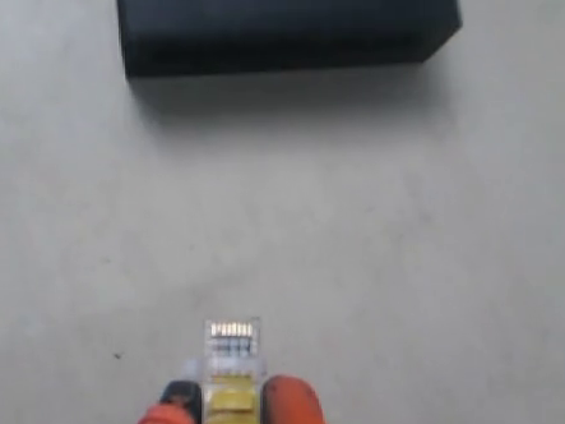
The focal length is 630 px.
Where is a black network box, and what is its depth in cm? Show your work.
Location: (285, 26)
Opposite edges: (119, 30), (458, 30)
Size in the image = 458 − 119 = 339 px
True size ≈ 7.9 cm
Distance from the camera = focal length × true size / size in the image = 630 × 7.9 / 339 = 14.7 cm
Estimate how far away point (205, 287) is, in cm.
16.2
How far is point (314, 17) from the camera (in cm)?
14.4
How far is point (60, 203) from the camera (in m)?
0.160
